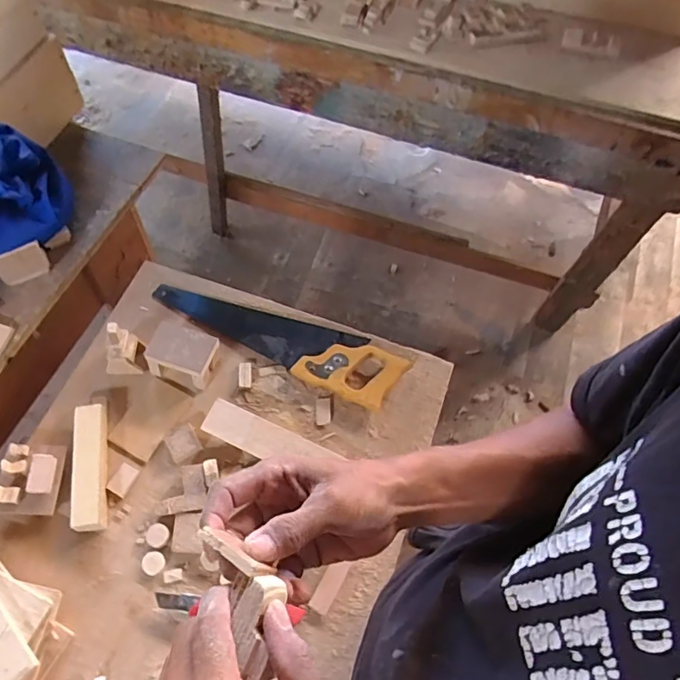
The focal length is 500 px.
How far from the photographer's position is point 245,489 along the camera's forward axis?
31.6cm

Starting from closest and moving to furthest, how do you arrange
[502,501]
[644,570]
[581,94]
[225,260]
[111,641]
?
1. [644,570]
2. [502,501]
3. [111,641]
4. [581,94]
5. [225,260]

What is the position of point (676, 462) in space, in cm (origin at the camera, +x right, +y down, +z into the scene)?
(15.3, 5.9, 25.6)

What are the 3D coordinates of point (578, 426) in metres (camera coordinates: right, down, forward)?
(0.182, 0.071, 0.422)

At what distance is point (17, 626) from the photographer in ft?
1.598

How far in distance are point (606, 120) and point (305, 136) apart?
4.066 feet

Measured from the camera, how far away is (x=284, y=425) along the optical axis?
2.243ft

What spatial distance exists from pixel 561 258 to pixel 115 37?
1.500m

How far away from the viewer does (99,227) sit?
824 millimetres

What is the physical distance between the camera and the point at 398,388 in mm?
749

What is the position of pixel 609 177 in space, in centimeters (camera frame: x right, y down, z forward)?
(59.8, -36.2, 128.8)

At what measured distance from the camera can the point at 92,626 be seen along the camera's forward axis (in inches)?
21.53

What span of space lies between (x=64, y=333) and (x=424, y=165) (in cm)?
161.1

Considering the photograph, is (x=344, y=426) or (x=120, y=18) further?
(x=120, y=18)

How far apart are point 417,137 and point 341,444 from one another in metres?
0.939

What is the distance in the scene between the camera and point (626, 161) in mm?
1247

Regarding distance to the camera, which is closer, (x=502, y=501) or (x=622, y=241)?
(x=502, y=501)

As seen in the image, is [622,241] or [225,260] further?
[225,260]

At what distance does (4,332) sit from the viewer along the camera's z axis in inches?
27.54

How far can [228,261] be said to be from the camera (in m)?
1.745

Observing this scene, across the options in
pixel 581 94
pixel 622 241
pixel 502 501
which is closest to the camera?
pixel 502 501

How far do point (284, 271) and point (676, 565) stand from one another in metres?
1.623

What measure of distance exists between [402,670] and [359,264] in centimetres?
152.5
